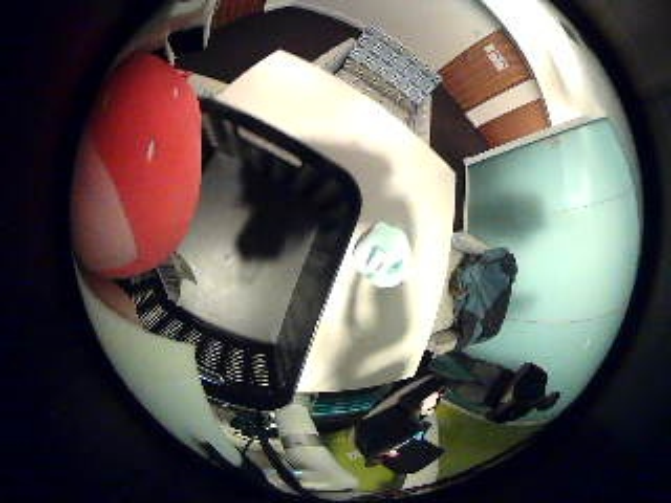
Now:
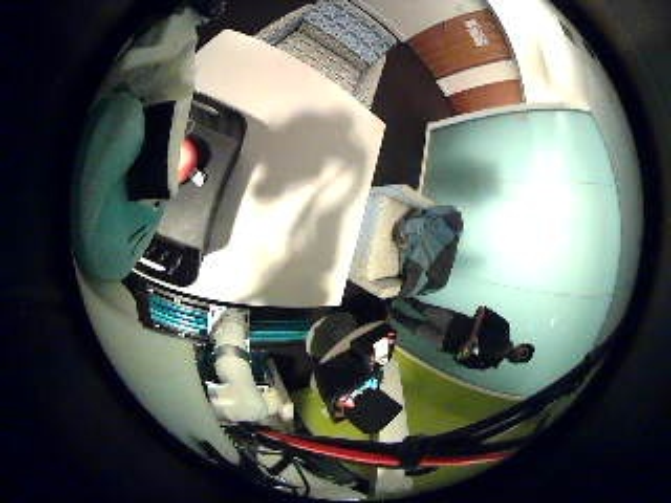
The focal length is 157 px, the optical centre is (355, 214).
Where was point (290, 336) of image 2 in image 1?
[356, 407]
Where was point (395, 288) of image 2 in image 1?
[452, 341]
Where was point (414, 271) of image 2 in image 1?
[469, 322]
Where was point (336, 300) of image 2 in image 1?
[412, 372]
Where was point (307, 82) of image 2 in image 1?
[385, 128]
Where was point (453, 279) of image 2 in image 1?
[505, 324]
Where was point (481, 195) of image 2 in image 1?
[524, 231]
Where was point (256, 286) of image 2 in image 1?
[335, 373]
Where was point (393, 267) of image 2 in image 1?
[447, 319]
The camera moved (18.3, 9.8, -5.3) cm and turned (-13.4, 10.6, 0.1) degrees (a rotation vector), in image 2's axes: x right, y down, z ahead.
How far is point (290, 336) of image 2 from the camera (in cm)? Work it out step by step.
In image 1: (356, 407)
Lens distortion: too large to triangulate
Estimated depth ≈ 47.6 cm
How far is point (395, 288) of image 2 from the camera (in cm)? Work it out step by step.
In image 1: (452, 341)
Lens distortion: too large to triangulate
Estimated depth ≈ 106.8 cm
